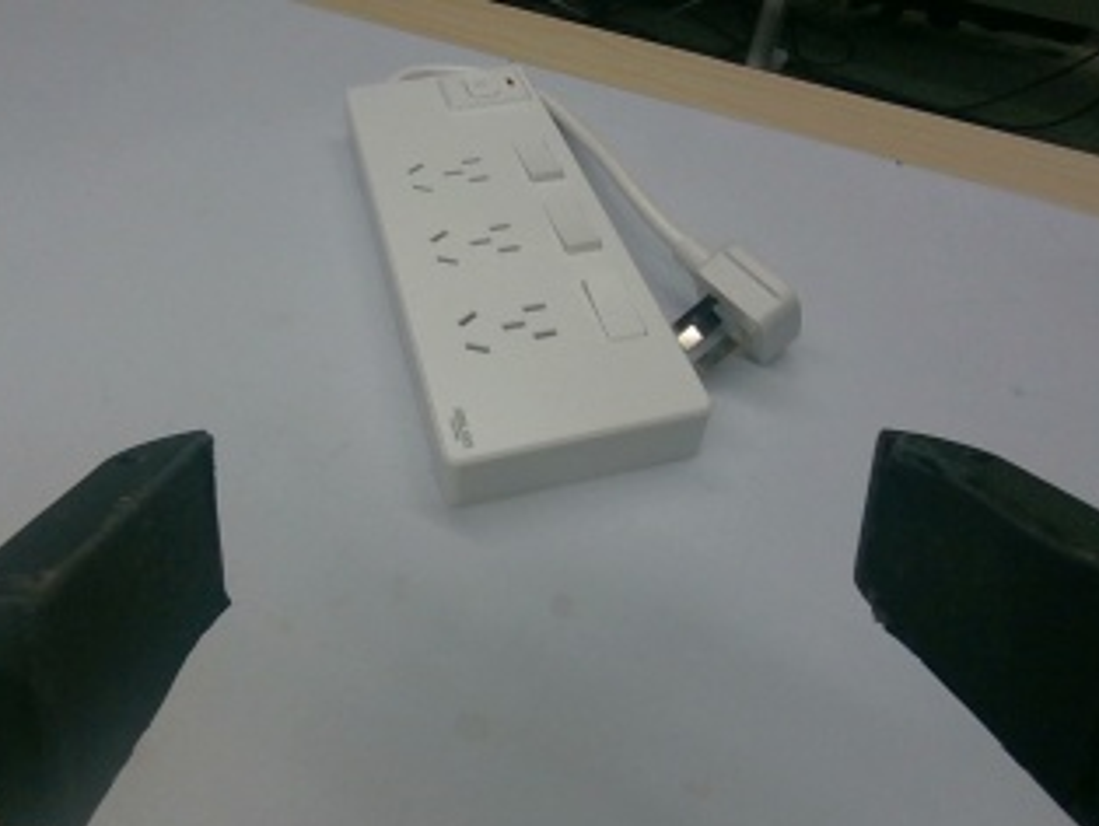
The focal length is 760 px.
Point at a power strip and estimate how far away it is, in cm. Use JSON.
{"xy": [558, 383], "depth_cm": 24.1}
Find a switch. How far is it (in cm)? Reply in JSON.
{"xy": [579, 236], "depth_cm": 28.1}
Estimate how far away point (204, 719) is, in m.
0.202
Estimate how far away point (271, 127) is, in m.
0.374
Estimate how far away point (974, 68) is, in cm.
169.2
